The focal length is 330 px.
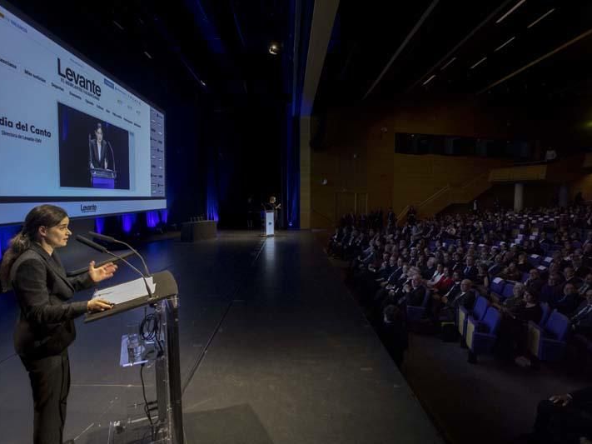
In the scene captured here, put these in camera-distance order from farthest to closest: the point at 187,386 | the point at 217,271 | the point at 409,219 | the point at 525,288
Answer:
the point at 409,219 > the point at 217,271 > the point at 525,288 > the point at 187,386

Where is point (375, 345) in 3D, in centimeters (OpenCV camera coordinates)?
(61, 95, 257)

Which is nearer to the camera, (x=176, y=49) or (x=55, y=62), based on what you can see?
(x=55, y=62)

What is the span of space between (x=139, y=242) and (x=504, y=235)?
9080mm

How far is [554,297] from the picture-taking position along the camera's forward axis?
4.20 m

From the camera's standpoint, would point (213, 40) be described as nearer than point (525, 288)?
No

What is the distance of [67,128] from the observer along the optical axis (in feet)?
14.2

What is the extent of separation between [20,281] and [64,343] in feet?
1.00

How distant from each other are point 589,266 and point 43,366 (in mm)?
6500

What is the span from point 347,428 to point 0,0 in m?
4.65

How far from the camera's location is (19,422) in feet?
5.71

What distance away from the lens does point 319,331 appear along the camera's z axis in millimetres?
2835

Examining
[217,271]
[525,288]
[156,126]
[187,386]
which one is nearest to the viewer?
[187,386]

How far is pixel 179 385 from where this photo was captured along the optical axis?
128cm

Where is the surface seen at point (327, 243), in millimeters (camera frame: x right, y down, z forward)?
(1093, 743, 11439)

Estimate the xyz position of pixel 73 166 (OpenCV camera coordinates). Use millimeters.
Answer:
(-2982, -749, 4519)

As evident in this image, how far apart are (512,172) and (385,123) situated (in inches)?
246

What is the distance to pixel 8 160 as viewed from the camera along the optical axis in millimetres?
3419

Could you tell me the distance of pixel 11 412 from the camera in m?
1.81

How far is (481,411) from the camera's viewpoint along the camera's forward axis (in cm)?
274

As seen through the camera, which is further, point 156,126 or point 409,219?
point 409,219

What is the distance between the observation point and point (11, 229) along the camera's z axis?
4579 millimetres

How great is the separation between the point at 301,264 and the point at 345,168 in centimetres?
910
